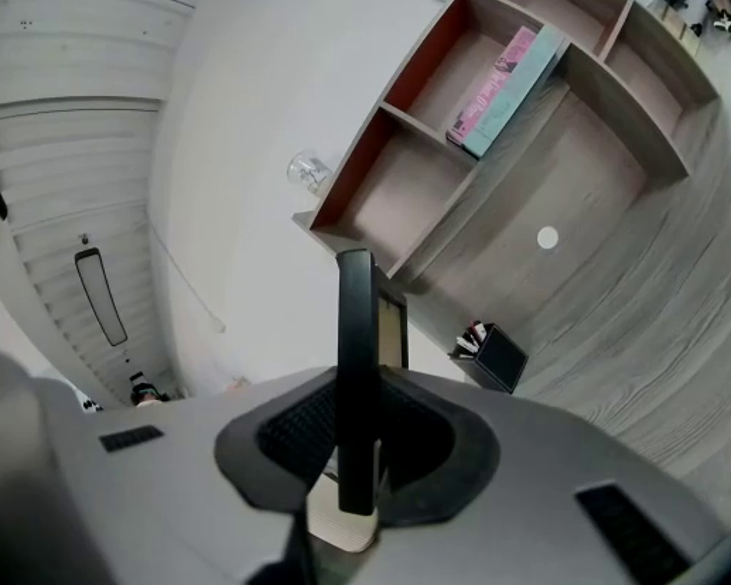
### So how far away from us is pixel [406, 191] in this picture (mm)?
around 467 mm

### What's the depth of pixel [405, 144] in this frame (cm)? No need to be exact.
around 42 cm

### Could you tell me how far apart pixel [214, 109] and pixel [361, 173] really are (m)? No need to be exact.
around 0.82 m

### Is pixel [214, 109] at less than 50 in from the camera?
yes

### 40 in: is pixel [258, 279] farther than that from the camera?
no

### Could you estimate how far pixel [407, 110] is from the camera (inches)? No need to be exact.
around 15 in

